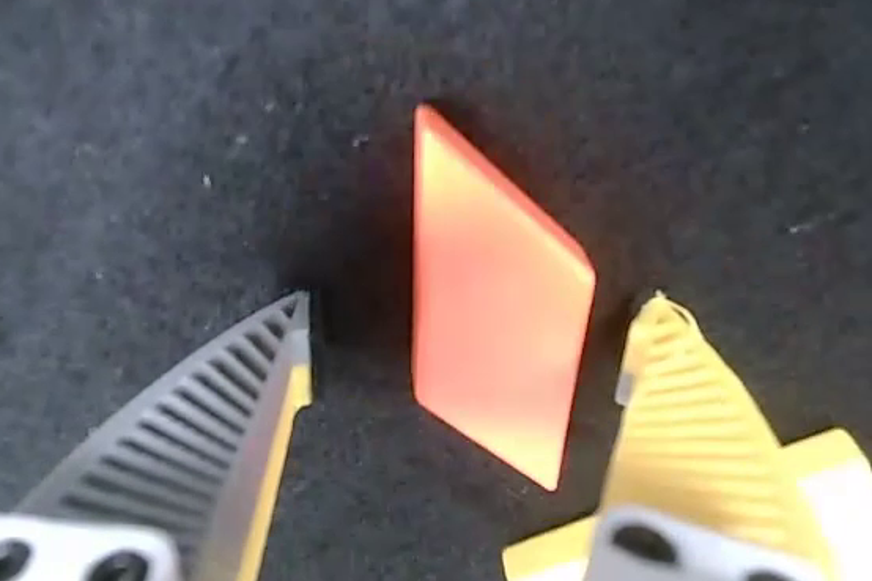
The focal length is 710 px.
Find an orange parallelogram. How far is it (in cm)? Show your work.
Location: (502, 281)
Edges: (415, 297), (591, 298)
Size in the image = √((591 - 415)² + (298 - 297)²) = 176 px
Actual size ≈ 2.4 cm
Depth = focal length · actual size / size in the image = 710 · 2.4 / 176 = 9.7 cm
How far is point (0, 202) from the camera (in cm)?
9.8
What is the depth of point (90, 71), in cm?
8.7
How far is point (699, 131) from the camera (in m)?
0.091
